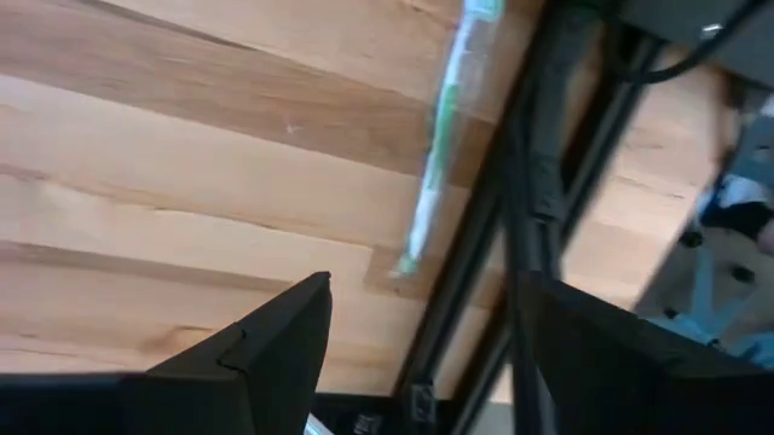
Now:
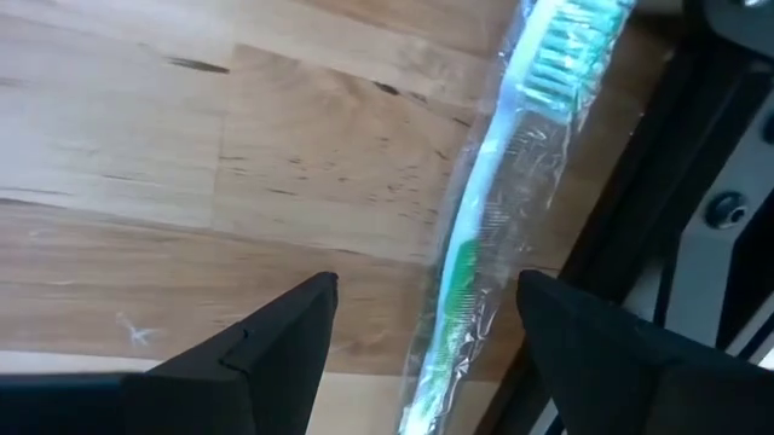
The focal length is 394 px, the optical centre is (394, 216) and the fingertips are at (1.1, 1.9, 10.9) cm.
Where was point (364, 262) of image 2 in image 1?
[400, 98]
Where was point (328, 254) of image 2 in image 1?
[385, 92]
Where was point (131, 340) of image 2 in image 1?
[287, 130]
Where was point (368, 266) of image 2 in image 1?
[402, 101]
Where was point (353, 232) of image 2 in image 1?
[398, 81]
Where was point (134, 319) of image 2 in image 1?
[291, 119]
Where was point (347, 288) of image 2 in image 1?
[392, 113]
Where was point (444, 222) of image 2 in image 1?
[440, 78]
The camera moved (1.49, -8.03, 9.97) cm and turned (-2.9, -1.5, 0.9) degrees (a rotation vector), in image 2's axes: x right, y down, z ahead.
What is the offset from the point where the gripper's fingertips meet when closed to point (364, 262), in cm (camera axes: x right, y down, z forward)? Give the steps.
In image 1: (400, 98)
Lens distortion: small
With the camera's turn undone = (400, 98) rotated by (2.9, 1.5, -0.9) degrees = (408, 76)
Disparity in y = 76 - 262 = -186 px
Pixels from centre = 76 - 216 = -140 px
Depth = (focal length * move down - pixels from centre * move ahead) / disparity = (394 * (-8.03) - (-140) * 9.97) / (-186) = (-3163.82 - (-1395.8)) / (-186) = -1768.02 / (-186) = 9.5 cm
Right of the camera = (x - centre x) * depth / focal length = (364 - 394) * 9.5 / 394 = -0.7 cm
Down from the camera = (y - centre y) * depth / focal length = (262 - 216) * 9.5 / 394 = 1.1 cm
From the fingertips = (right, down, depth) - fingertips = (-0.7, 1.1, 9.5) - (1.1, 1.9, 10.9) = (-1.8, -0.8, -1.4) cm
Would the fingertips close on that exact spot? maybe
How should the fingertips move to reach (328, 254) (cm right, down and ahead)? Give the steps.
In image 1: (385, 92)
Lens distortion: small
With the camera's turn undone = (385, 92) rotated by (2.9, 1.5, -0.9) degrees = (393, 70)
Disparity in y = 70 - 254 = -184 px
Pixels from centre = 70 - 216 = -146 px
Depth = (focal length * move down - pixels from centre * move ahead) / disparity = (394 * (-8.03) - (-146) * 9.97) / (-184) = (-3163.82 - (-1455.62)) / (-184) = -1708.2 / (-184) = 9.3 cm
Right of the camera = (x - centre x) * depth / focal length = (328 - 394) * 9.3 / 394 = -1.6 cm
Down from the camera = (y - centre y) * depth / focal length = (254 - 216) * 9.3 / 394 = 0.9 cm
From the fingertips = (right, down, depth) - fingertips = (-1.6, 0.9, 9.3) - (1.1, 1.9, 10.9) = (-2.7, -1.0, -1.6) cm
Would the fingertips close on that exact spot? maybe
